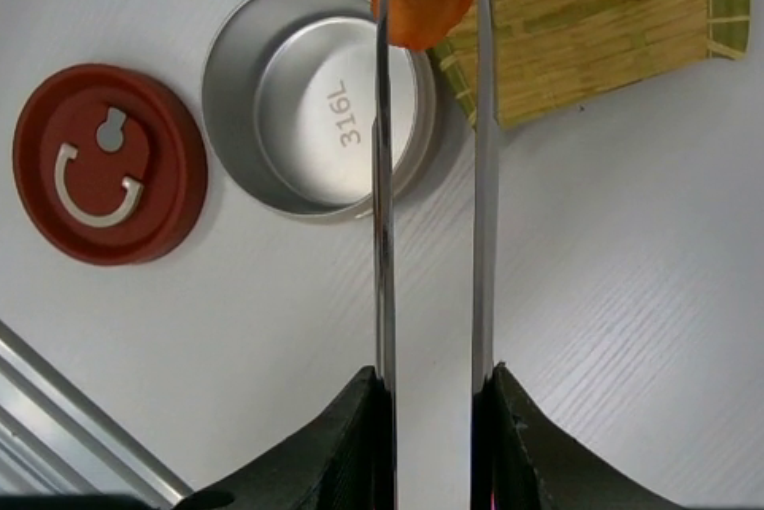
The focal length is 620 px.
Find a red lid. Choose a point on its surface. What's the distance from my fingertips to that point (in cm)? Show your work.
Where the fingertips would meet: at (433, 380), depth ≈ 14.9 cm
Red lid: at (108, 151), depth ≈ 35.6 cm
Forward = object depth − fingertip depth = 35.6 − 14.9 = 20.7 cm
Right of the fingertips ≈ -19.3 cm
Down from the fingertips ≈ -10.3 cm
Total distance = √(forward² + right² + down²) = √(20.7² + (-19.3)² + (-10.3)²) = 30.1 cm
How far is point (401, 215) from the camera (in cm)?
34.7
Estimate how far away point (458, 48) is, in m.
0.300
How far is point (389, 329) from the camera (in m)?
0.355
